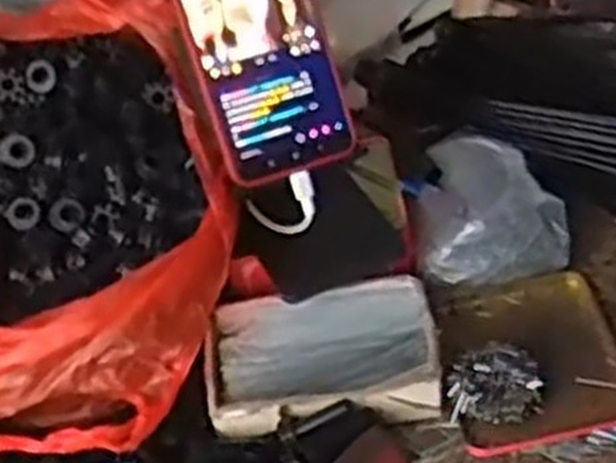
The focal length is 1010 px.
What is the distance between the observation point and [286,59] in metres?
0.576

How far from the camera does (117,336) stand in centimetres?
52.8

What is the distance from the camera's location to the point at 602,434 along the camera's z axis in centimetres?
52.7

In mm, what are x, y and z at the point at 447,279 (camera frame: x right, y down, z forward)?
(86, 29, 613)

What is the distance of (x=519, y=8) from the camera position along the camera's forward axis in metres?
0.893

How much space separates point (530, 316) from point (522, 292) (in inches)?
0.89

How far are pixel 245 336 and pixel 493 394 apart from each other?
0.149 m

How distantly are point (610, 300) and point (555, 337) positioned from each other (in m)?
0.049

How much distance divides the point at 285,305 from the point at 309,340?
0.080 ft

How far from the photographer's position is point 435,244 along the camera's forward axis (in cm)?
61.0

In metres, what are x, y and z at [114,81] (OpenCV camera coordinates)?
(-0.116, -0.090, 0.638)

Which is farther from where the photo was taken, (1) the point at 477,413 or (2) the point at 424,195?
(2) the point at 424,195

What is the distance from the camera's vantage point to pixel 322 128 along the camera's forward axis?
0.585m

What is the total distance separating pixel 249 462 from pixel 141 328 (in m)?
0.089

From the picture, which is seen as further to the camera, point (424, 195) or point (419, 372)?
point (424, 195)

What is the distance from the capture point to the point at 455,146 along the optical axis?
66.2 cm

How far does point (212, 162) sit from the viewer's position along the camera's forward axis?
1.885 ft

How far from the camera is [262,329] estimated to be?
594mm

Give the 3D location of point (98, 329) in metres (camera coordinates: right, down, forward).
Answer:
(-0.108, 0.052, 0.537)

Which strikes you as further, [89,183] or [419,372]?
[89,183]

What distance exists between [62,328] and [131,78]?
0.578 feet
